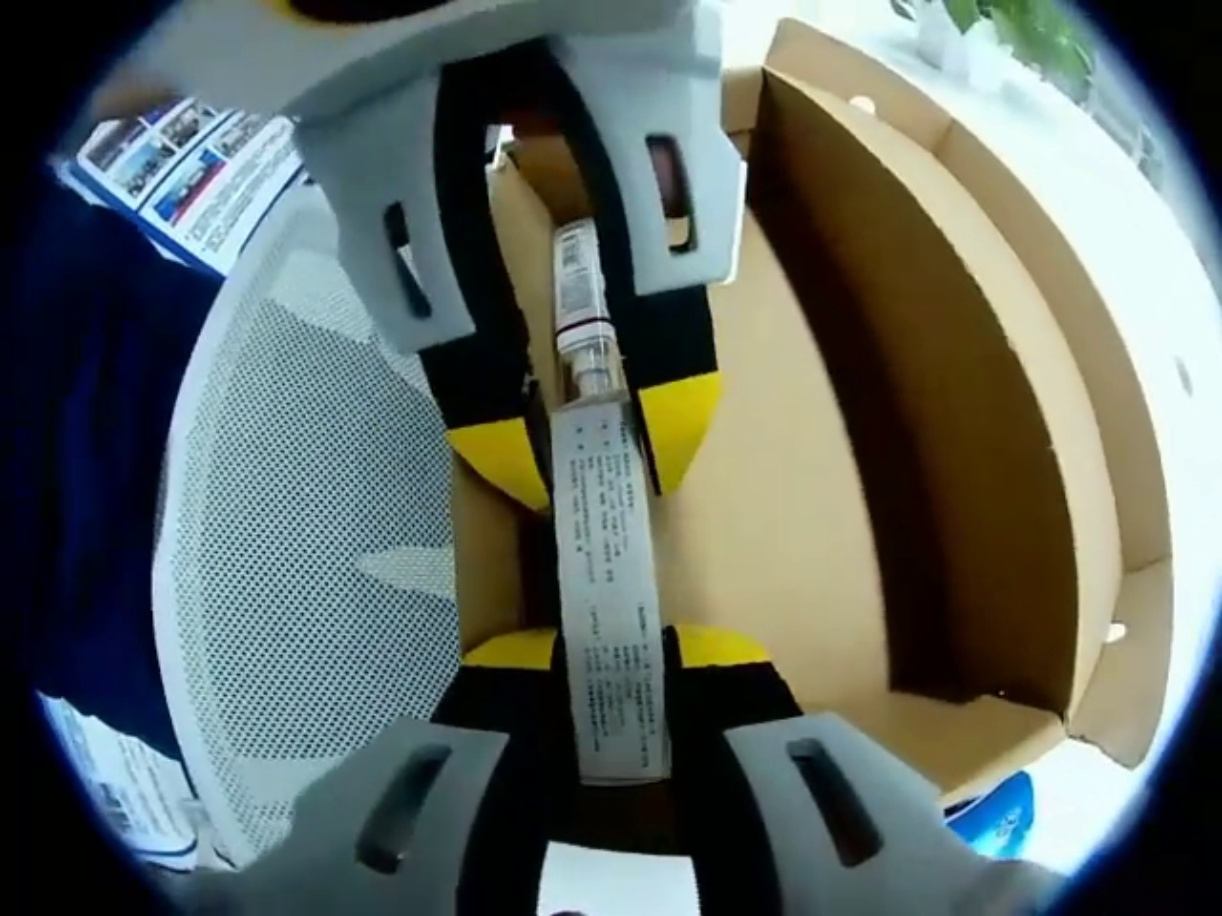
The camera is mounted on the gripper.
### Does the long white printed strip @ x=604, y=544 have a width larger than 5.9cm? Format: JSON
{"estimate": false}

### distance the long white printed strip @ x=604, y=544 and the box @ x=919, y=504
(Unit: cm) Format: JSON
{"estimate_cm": 12.3}

